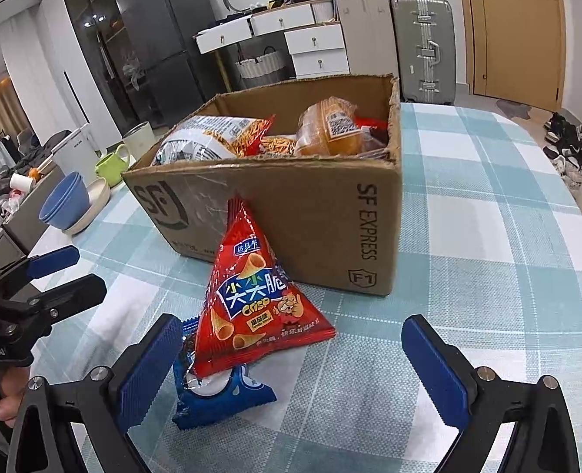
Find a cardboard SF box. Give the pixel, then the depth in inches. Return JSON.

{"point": [301, 212], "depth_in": 5.3}

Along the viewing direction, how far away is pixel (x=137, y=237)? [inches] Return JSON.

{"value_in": 11.6}

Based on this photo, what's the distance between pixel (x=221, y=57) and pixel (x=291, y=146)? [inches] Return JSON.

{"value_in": 77.5}

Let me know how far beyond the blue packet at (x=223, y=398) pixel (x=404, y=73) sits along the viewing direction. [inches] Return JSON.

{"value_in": 45.0}

